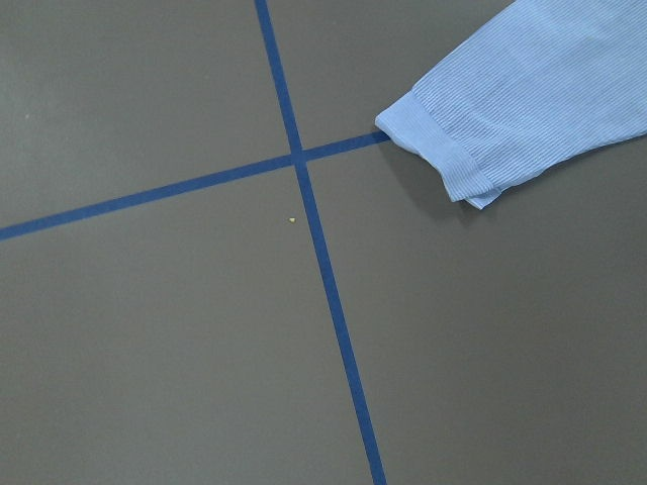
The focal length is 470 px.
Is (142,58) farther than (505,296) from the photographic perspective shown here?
Yes

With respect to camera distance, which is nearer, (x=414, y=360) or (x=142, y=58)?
(x=414, y=360)

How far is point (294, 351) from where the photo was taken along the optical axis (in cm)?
38.3

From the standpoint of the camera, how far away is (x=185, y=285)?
39.0cm

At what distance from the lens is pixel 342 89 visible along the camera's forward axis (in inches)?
15.80

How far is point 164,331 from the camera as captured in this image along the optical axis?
38.7 cm

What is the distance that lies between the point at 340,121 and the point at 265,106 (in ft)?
0.214

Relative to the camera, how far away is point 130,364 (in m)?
0.386

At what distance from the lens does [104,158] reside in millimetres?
401

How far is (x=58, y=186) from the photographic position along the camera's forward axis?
1.312ft

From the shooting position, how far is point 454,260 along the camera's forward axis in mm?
386

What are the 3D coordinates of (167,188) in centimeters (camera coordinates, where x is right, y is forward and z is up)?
(-13.2, 39.7, 4.8)

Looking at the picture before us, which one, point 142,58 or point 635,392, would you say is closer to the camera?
point 635,392

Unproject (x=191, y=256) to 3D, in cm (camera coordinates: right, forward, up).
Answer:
(-11.0, 39.2, -0.9)

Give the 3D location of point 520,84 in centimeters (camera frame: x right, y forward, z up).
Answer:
(16.5, 39.4, 13.5)

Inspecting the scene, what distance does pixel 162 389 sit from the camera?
1.257 ft

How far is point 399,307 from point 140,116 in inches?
10.76

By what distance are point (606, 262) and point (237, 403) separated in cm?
32.1

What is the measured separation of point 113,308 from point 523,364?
13.27 inches

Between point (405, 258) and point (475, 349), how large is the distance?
92 millimetres

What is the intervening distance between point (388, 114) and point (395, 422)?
0.251 metres
